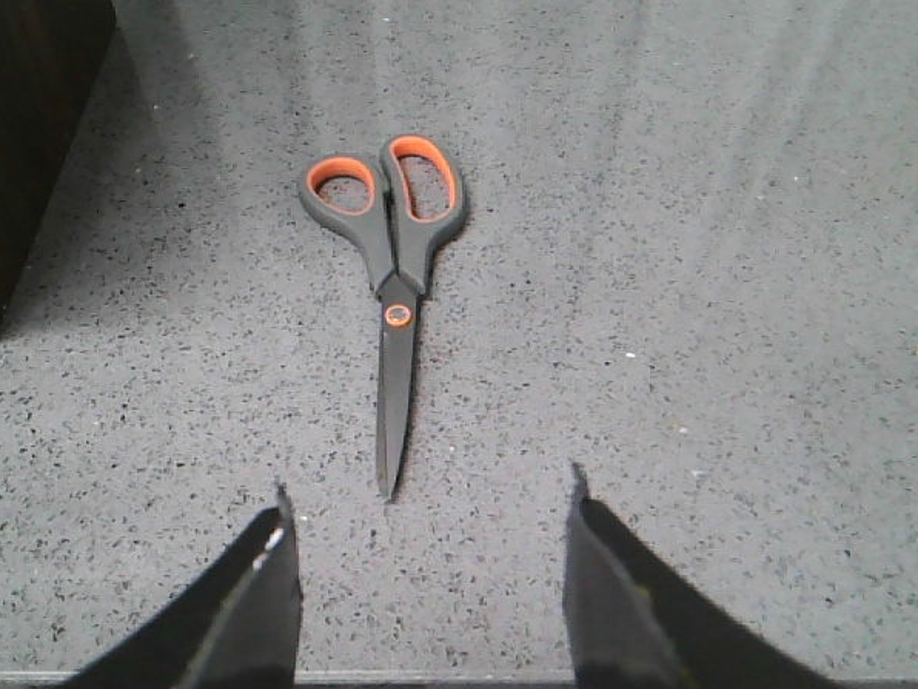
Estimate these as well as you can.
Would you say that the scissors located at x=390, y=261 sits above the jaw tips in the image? Yes.
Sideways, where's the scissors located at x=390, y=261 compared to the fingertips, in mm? Should be 15 mm left.
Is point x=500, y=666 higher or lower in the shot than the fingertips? In the shot, point x=500, y=666 appears lower than the fingertips.
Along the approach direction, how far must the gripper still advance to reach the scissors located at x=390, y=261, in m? About 0.222 m, forward only.
